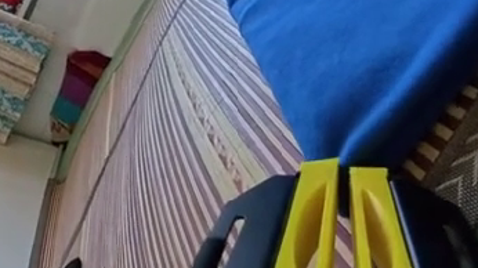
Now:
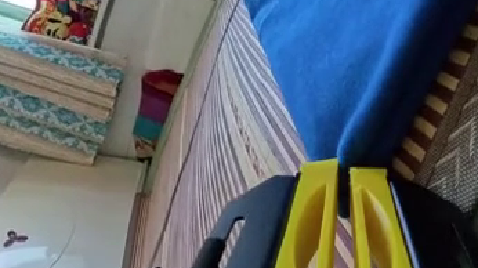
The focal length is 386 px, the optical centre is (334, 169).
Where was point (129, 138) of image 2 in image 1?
[45, 119]
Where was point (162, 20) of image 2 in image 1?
out of view
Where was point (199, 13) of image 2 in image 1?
out of view
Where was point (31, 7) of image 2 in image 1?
out of view
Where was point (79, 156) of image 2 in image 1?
out of view
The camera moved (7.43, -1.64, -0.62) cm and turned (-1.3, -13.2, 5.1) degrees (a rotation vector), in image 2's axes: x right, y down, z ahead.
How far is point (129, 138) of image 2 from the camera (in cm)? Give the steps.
Same point in image 1: (45, 119)
Lens distortion: too large to triangulate
Depth: about 333.1 cm
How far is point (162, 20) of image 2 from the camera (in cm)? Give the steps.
Same point in image 1: out of view, so can't triangulate
Depth: about 298.1 cm
